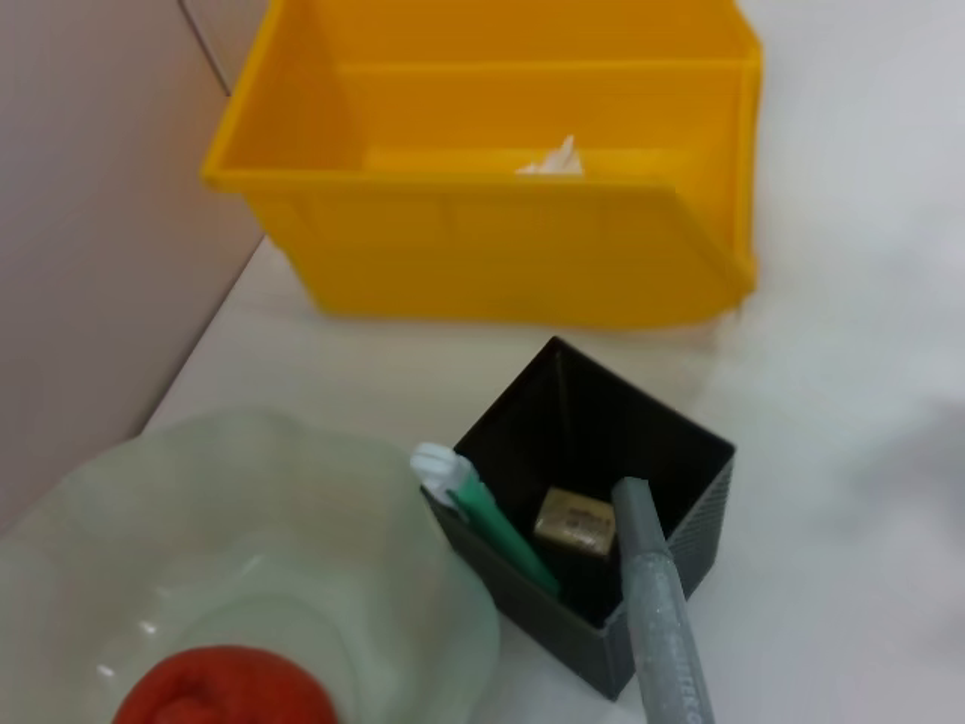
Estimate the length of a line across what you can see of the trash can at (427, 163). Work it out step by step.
True span ≈ 23.2 cm
Opposite edges: (205, 163), (753, 163)
Span in the image = 753 − 205 = 548 px
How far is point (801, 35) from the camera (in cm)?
51.0
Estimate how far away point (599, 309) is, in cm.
41.9
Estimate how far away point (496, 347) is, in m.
0.44
